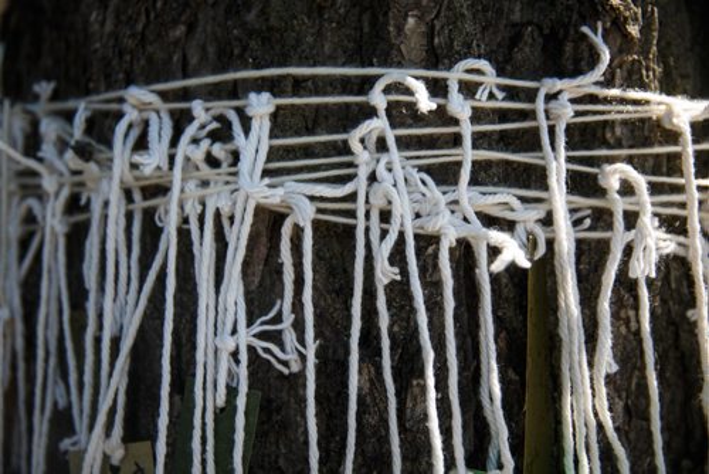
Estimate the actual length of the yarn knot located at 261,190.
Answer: 0.020 m
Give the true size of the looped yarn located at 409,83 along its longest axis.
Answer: 0.025 m
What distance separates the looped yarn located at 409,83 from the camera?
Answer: 0.572 m
